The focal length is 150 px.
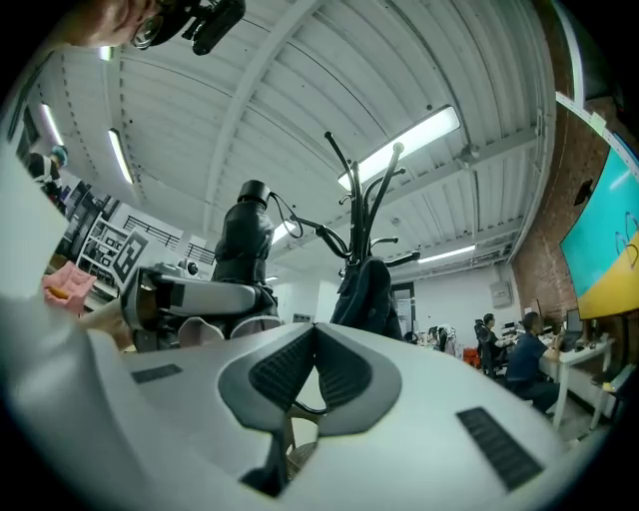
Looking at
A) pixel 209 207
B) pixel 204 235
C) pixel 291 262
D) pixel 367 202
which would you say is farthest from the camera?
pixel 291 262

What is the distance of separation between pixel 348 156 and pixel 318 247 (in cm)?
206.8

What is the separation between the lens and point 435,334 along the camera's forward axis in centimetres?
213.6

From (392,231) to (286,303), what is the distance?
356.5cm

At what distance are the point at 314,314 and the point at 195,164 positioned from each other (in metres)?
3.983

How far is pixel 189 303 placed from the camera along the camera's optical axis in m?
0.096

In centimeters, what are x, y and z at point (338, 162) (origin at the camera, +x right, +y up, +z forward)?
(24.3, 106.5, 162.3)

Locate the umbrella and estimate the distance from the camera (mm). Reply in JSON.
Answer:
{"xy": [245, 240], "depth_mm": 137}

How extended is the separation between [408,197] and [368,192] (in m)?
1.740

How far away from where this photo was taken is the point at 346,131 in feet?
4.201

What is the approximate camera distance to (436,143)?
1148 mm

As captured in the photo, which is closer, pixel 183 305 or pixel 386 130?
pixel 183 305

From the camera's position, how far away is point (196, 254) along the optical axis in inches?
198.66

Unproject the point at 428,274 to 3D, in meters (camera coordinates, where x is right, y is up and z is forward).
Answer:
(3.136, -0.656, 3.698)

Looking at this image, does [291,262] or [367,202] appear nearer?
[367,202]

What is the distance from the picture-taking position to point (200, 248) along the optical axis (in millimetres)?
5088

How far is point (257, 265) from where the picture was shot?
136mm

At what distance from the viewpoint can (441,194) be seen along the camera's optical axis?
171.5 cm
